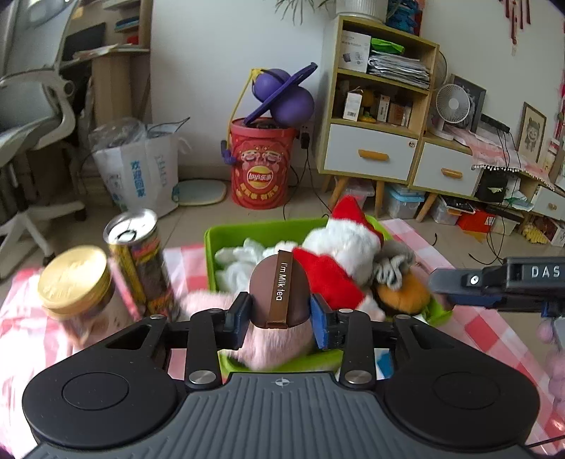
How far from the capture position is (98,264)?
0.20 meters

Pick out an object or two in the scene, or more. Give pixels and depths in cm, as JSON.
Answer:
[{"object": "orange plush", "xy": [403, 296], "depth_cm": 25.1}, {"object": "tall drink can", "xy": [138, 254], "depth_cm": 21.0}, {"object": "white Santa-hat plush", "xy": [338, 240], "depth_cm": 24.7}, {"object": "paper bag", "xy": [138, 173], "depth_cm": 86.5}, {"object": "pink checked cloth", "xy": [487, 332], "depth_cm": 28.6}, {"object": "green bin", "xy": [226, 232], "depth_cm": 33.7}]

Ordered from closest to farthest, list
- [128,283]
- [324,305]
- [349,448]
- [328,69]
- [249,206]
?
[349,448] → [324,305] → [128,283] → [328,69] → [249,206]

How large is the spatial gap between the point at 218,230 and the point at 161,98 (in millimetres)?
1090

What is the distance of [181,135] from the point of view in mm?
1152

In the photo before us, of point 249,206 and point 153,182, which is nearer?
point 153,182

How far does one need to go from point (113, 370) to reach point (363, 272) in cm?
23.1

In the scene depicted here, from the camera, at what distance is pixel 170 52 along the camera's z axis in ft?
2.97

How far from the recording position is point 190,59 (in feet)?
3.06

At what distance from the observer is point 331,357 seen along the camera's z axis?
0.650 ft

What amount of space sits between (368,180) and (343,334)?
1.12 m

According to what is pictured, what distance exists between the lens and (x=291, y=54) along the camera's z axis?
0.93 meters

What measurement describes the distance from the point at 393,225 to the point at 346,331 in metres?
0.46

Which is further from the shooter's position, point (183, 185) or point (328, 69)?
point (183, 185)

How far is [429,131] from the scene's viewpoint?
100.1 cm

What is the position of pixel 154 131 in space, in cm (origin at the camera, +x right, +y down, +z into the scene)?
(-54.3, -45.4, 96.5)

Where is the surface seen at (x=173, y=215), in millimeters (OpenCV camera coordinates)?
(-454, -98, 1043)

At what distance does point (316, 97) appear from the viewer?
100.1 centimetres
